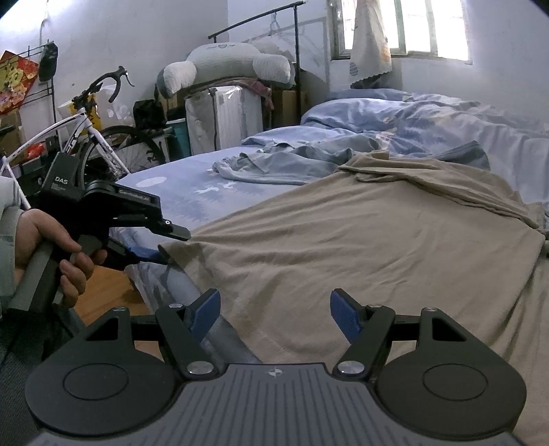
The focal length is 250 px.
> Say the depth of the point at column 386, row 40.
It's 105.1 cm away.
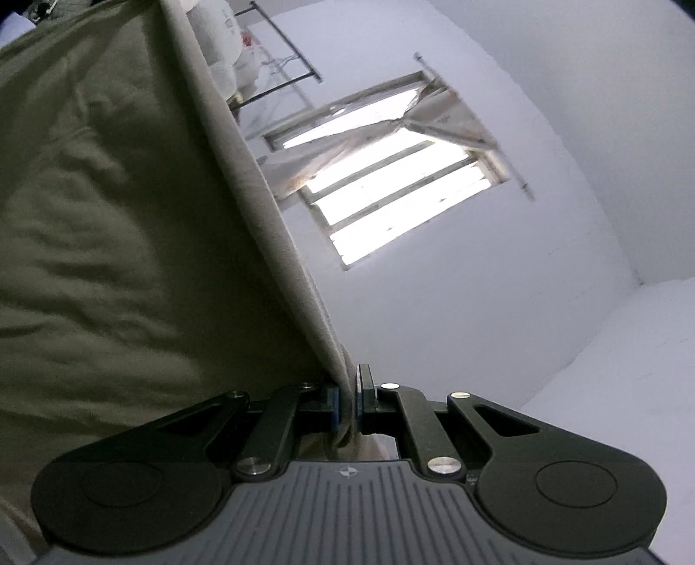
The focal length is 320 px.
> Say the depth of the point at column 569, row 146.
It's 168.4 cm away.
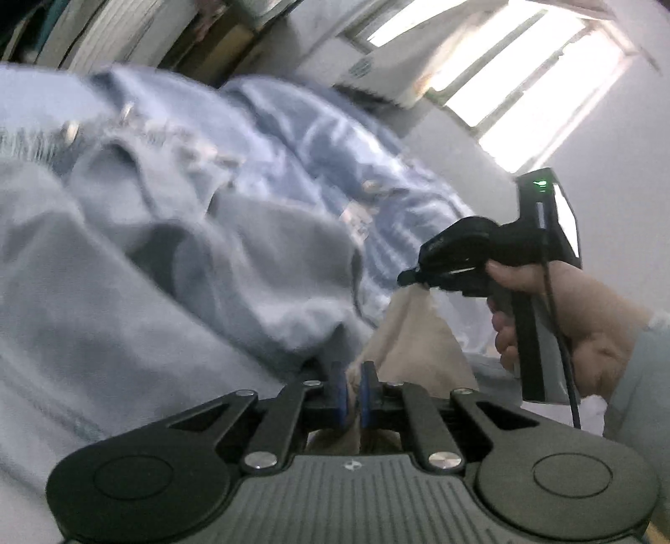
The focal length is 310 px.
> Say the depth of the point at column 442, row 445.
It's 6.5 cm away.
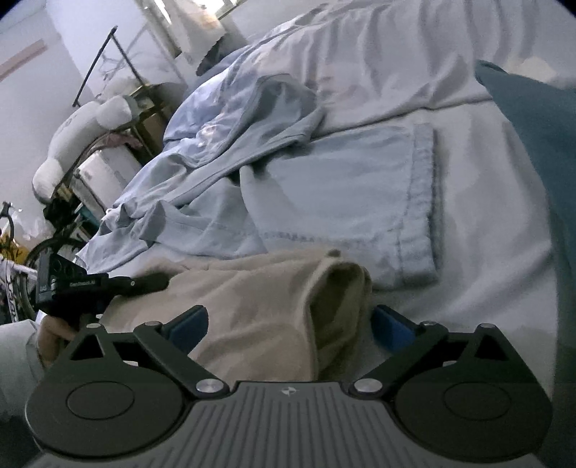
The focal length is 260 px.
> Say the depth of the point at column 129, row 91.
It's 136.9 cm away.
